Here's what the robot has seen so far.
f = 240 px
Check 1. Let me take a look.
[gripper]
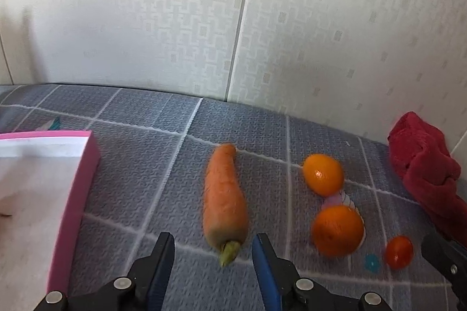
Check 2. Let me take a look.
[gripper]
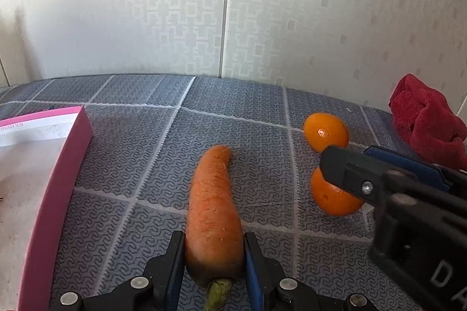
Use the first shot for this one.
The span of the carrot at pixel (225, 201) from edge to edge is 29 mm.
